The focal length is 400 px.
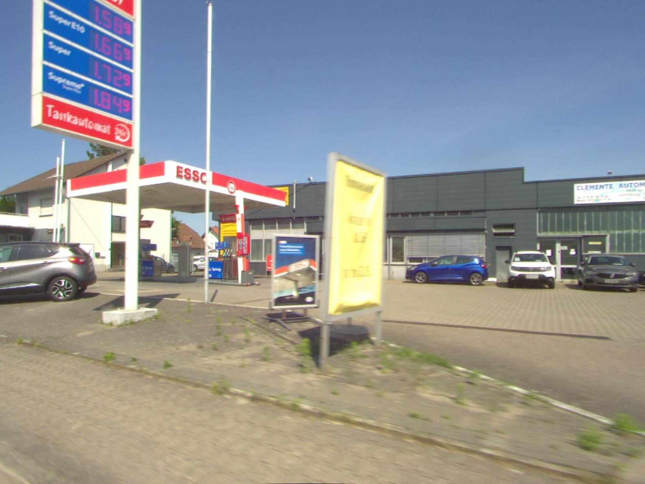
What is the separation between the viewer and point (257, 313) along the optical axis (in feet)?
24.8

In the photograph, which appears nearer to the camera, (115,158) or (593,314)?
(593,314)

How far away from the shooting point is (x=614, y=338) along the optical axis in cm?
673

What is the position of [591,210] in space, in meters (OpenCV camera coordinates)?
(14.07, -1.55, 21.35)

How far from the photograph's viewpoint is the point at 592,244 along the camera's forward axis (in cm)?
2444

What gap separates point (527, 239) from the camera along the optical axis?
22.2 meters

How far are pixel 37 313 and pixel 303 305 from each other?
5736 millimetres

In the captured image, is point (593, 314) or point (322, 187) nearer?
point (593, 314)

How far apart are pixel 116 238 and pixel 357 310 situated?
112 ft

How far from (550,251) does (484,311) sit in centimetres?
1482

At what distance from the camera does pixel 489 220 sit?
22.9 metres

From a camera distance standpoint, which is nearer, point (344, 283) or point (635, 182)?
point (344, 283)

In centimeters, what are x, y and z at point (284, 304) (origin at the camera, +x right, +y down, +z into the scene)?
(-66, 104, 674)

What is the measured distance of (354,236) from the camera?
453 cm

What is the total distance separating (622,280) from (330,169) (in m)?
16.4

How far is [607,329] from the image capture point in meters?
7.47

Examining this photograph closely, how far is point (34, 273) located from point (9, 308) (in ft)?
4.43

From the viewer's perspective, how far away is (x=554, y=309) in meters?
10.4

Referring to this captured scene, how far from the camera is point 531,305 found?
37.0 ft

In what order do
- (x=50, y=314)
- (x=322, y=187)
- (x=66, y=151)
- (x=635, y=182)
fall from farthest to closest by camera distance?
(x=322, y=187)
(x=635, y=182)
(x=66, y=151)
(x=50, y=314)

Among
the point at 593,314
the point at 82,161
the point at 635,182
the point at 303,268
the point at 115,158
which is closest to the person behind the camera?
the point at 303,268

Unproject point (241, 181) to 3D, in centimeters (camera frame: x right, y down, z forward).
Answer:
(-387, -277, 1873)

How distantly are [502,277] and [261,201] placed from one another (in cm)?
1424
